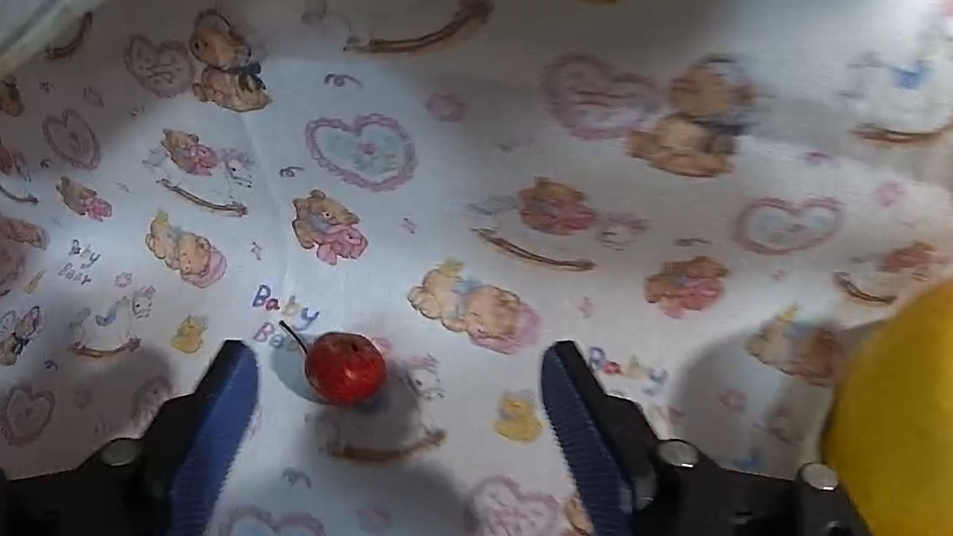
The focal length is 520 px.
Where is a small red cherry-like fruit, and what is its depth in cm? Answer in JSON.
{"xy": [345, 369], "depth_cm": 15.9}
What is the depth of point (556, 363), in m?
0.101
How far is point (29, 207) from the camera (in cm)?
23.4
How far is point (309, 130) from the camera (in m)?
0.158
